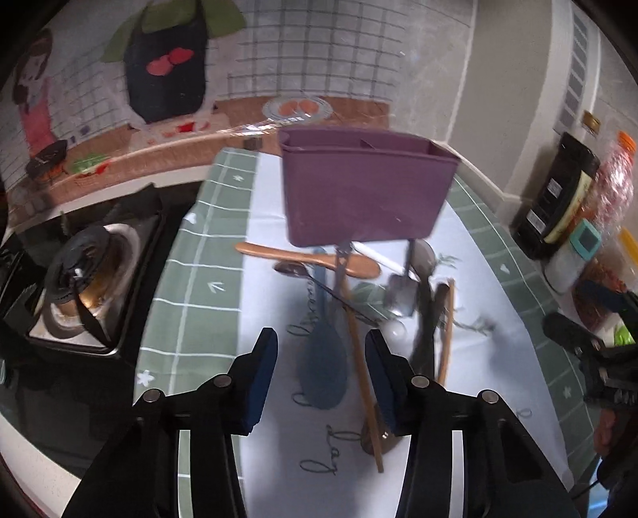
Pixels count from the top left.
Question: What's the depth to point (431, 398)?
Answer: 66 millimetres

Question: So how far away from us is point (172, 255) in this picture?
Answer: 218 millimetres

Question: Depth of point (161, 103) from the viewer?
Answer: 284 millimetres

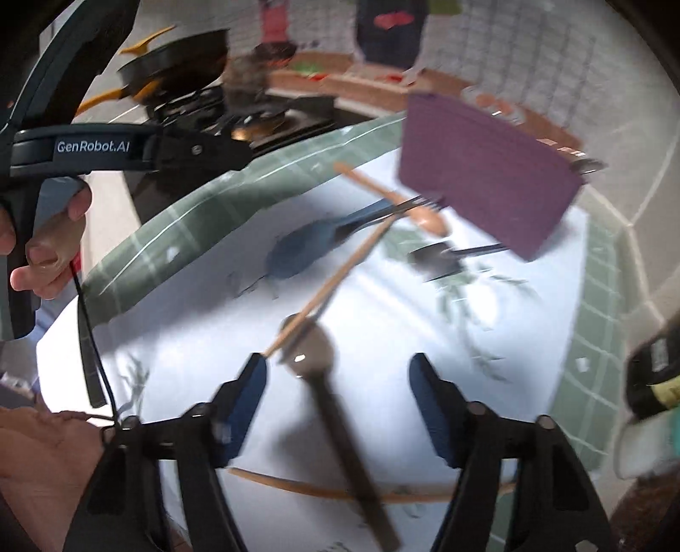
Question: What's the depth to point (307, 185)?
Answer: 268 millimetres

Question: So how far away from us is point (314, 470) in this picture?
Answer: 123 millimetres

Question: Depth of point (221, 252) from the viewer?
Answer: 213 millimetres

